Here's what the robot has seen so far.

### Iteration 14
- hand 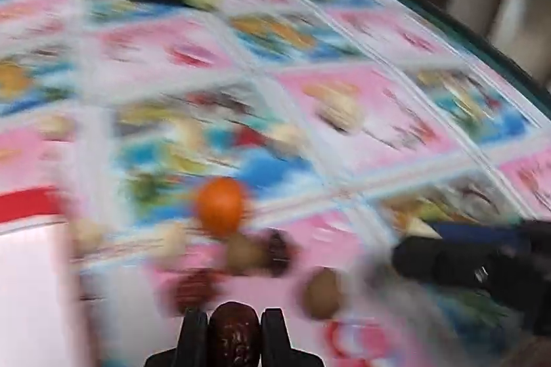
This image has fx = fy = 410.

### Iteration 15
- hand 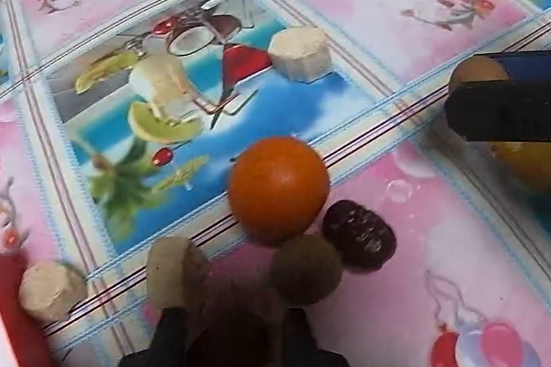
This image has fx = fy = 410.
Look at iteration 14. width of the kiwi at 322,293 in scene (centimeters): 2.1
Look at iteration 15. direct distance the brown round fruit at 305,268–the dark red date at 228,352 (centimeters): 3.6
